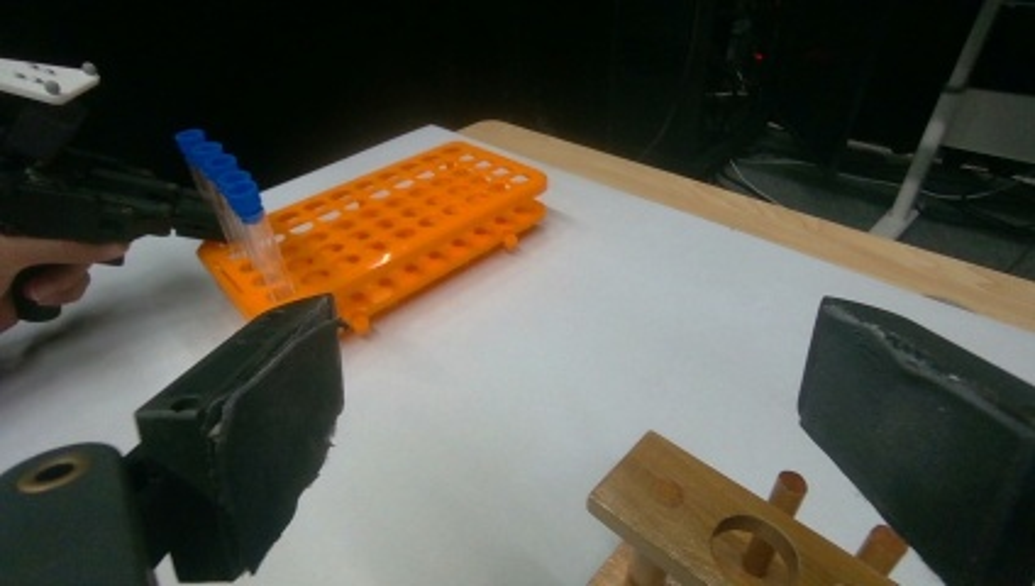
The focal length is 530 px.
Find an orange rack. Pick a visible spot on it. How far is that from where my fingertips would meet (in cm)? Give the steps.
Where the fingertips would meet: at (558, 323), depth ≈ 11.2 cm
Orange rack: at (374, 238), depth ≈ 36.9 cm
Ahead = object depth - fingertip depth = 36.9 - 11.2 = 25.7 cm
Right of the fingertips ≈ -10.7 cm
Down from the fingertips ≈ -4.4 cm
Straight-line distance = √(ahead² + right² + down²) = √(25.7² + (-10.7)² + (-4.4)²) = 28.2 cm
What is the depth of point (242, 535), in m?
0.065
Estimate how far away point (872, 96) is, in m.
1.769
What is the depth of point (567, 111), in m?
1.630
